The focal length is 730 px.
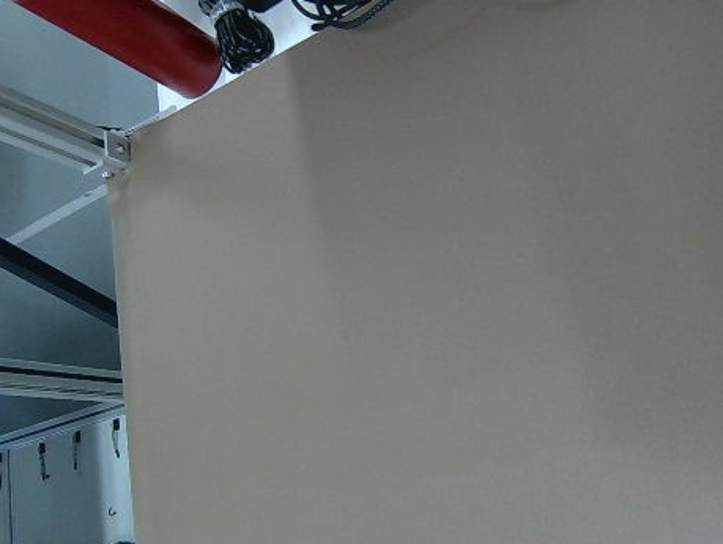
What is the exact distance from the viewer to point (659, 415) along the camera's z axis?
0.382 meters

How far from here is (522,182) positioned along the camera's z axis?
46.0 centimetres

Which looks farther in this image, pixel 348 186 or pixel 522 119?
pixel 348 186

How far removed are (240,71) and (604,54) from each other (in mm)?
363

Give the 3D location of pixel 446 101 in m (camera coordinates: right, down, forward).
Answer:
(0.057, -0.115, 0.506)

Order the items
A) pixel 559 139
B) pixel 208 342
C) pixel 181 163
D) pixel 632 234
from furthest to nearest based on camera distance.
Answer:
pixel 181 163 → pixel 208 342 → pixel 559 139 → pixel 632 234

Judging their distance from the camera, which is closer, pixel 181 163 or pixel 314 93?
pixel 314 93

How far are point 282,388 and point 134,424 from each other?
0.154 meters

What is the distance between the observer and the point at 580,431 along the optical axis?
15.76 inches

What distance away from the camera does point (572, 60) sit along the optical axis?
465 millimetres

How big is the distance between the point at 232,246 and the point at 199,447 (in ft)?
0.515

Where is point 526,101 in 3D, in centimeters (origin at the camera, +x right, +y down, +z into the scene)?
(10.4, -10.7, 47.4)

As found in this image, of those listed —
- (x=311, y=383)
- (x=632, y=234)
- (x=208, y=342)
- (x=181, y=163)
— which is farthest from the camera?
(x=181, y=163)

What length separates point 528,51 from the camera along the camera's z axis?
484 millimetres

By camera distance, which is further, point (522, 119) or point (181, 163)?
point (181, 163)

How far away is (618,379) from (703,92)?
166 millimetres

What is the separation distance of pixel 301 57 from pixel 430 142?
150mm

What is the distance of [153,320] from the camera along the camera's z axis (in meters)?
0.604

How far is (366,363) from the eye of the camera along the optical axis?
48.4 centimetres

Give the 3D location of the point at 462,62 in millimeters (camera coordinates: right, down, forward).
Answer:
(68, -142, 509)

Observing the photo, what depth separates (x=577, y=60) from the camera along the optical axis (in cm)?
46.4

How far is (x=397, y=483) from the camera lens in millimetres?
449

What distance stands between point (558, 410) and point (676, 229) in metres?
0.117
